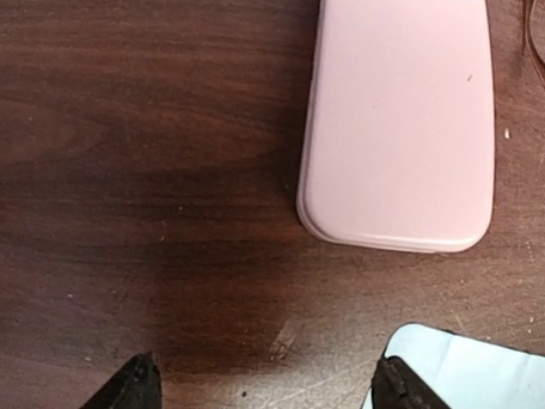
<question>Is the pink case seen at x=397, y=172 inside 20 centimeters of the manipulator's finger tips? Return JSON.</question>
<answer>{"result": true}</answer>
